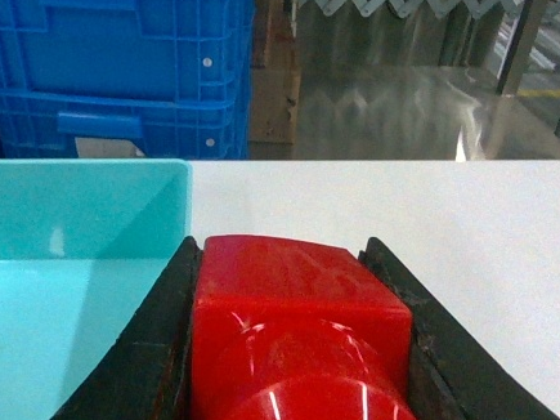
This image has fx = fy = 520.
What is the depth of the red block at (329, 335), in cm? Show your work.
Actual size ≈ 3.1 cm
Edges: (192, 335), (410, 335)
Apparent size = 410 - 192 = 218 px
Distance from the camera = focal length × actual size / apparent size = 520 × 3.1 / 218 = 7.4 cm
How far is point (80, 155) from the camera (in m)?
0.672
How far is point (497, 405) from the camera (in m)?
0.065
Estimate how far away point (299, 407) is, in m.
0.063
